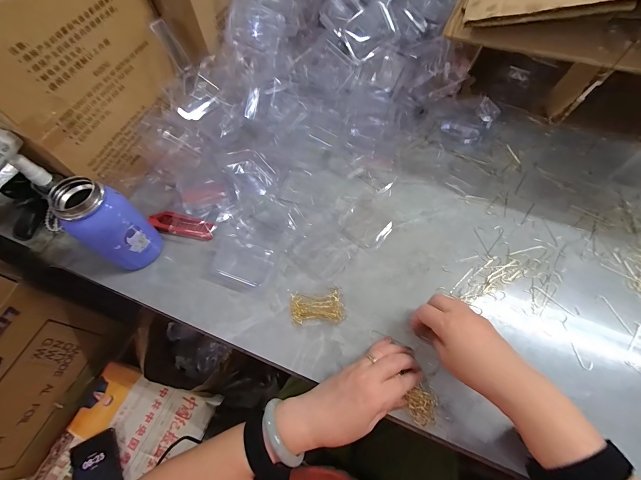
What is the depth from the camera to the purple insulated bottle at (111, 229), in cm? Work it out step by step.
Opposite edges: (53, 186), (157, 257)
Actual span across the view ≈ 17.0 cm
Span in pixels = √((157 - 53)² + (257 - 186)²) = 126 px
Focal length ≈ 300 px
Depth = focal length × actual span / span in pixels = 300 × 17.0 / 126 = 40.5 cm
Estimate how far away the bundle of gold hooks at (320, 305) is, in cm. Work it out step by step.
Opposite edges: (290, 311), (343, 305)
Actual span across the view ≈ 7.3 cm
Span in pixels = √((343 - 290)² + (311 - 305)²) = 53 px
Depth = focal length × actual span / span in pixels = 300 × 7.3 / 53 = 41.3 cm
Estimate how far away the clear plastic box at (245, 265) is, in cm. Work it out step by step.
Opposite edges: (215, 251), (270, 274)
Actual span across the view ≈ 8.7 cm
Span in pixels = √((270 - 215)² + (274 - 251)²) = 60 px
Depth = focal length × actual span / span in pixels = 300 × 8.7 / 60 = 43.5 cm
